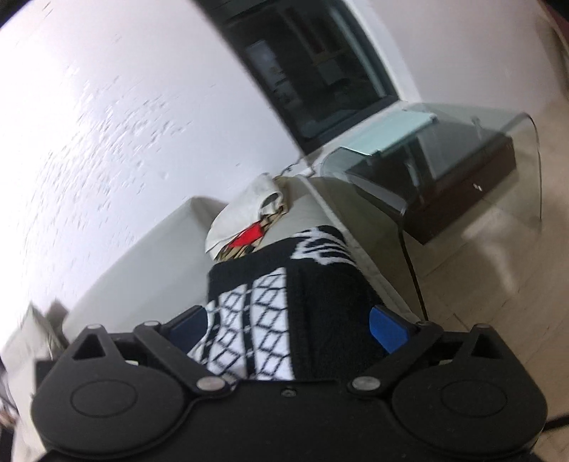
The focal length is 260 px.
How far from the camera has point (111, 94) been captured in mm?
585

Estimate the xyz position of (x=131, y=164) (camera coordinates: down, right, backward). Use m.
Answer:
(-0.266, -0.500, -0.706)

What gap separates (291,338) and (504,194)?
3.145 ft

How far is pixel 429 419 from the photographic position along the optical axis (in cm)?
4.1

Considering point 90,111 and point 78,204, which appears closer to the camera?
point 90,111

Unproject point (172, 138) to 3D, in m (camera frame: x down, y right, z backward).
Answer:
(-0.330, -0.352, -0.698)

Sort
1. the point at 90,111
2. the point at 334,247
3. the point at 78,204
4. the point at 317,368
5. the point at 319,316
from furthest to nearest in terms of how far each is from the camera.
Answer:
the point at 78,204
the point at 90,111
the point at 334,247
the point at 319,316
the point at 317,368

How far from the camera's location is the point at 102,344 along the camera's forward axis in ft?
0.21

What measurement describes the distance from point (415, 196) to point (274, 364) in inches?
15.43

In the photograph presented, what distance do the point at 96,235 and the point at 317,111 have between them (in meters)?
0.91

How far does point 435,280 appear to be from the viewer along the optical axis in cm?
73.1

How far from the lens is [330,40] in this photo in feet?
2.37

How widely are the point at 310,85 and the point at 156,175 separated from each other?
0.59 meters

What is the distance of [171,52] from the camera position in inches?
22.43

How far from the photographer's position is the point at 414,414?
4.4 cm

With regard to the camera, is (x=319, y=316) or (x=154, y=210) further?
(x=154, y=210)

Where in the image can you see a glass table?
(445,149)

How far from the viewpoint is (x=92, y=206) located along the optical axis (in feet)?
2.42
